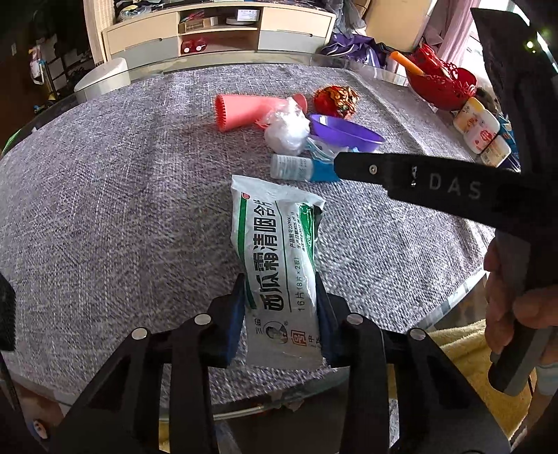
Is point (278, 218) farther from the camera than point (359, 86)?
Nope
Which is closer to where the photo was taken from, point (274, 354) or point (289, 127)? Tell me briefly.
Going with point (274, 354).
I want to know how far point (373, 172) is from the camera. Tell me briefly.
108 mm or so.
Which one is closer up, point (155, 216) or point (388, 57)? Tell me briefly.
Point (155, 216) is closer to the camera.
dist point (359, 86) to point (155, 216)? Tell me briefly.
365 mm or so.
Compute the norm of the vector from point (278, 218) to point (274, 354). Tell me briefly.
Looks like 69 mm.
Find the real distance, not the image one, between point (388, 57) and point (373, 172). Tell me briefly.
About 1752 mm, straight-line.
